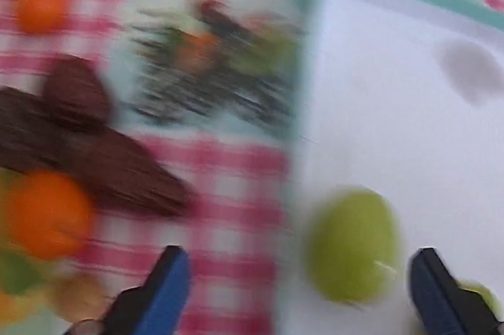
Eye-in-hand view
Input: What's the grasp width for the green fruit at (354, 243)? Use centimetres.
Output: 3.8
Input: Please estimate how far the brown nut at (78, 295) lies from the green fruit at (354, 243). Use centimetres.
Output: 11.4
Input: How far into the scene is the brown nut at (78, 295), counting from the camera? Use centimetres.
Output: 13.3
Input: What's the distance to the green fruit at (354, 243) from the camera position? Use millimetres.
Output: 147
